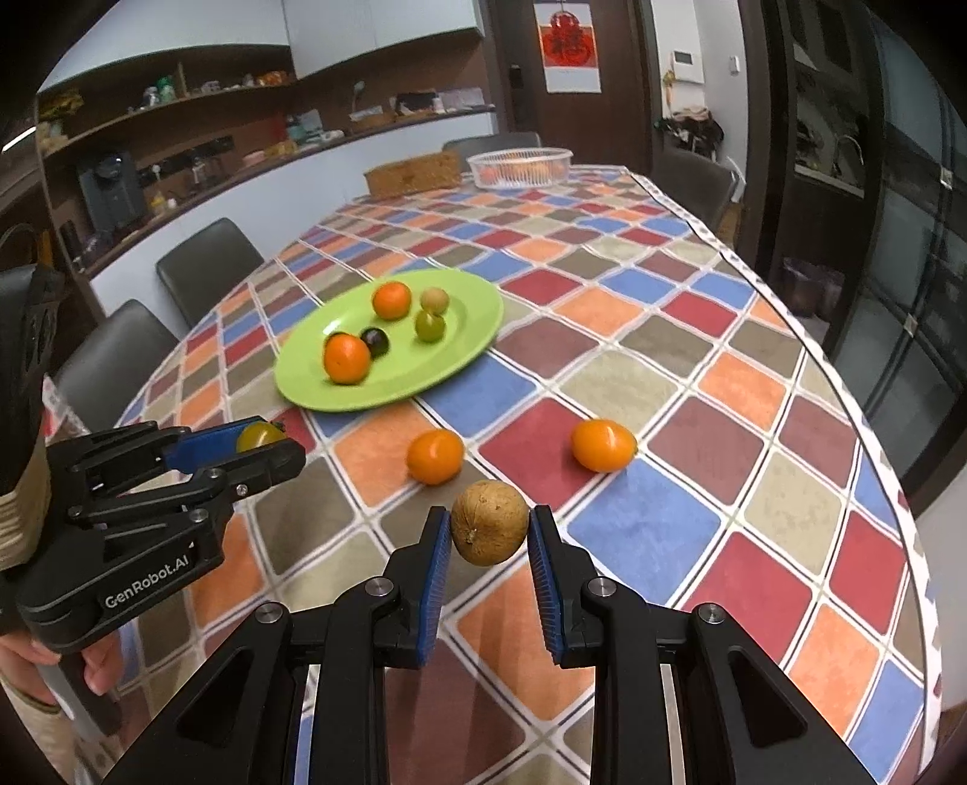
Depth reading at the wicker box @ (x=438, y=170), in centimetres? A rough figure will do. Number only.
82
At what distance from the camera does the green plate appear, in centimetres? A rough figure will do. Number only.
30
If you measured from the camera, would the white basket or the orange @ (x=434, y=456) be closer?
orange
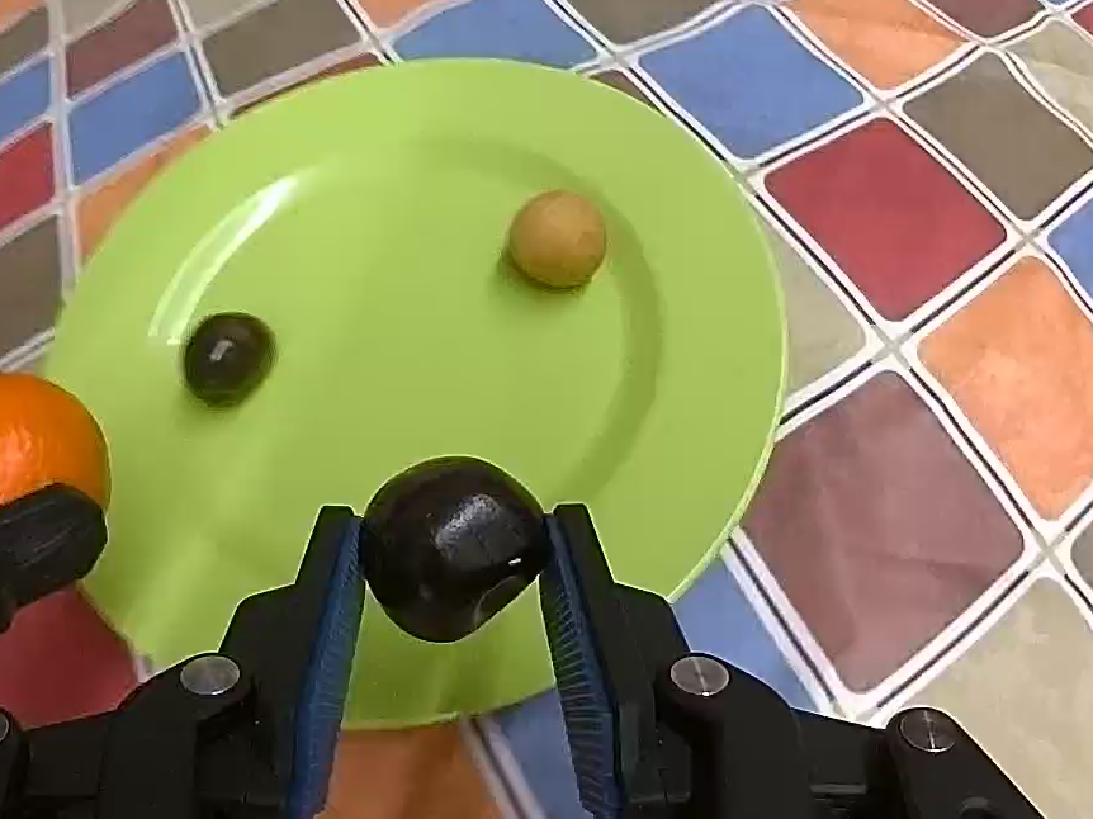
Depth reading at the brown fruit @ (x=556, y=236), in centimetres? A rough figure will do. Number only.
21
At what distance from the camera does the orange citrus @ (x=13, y=436) appear, in centimetres? A rough figure will do. Number only.
13
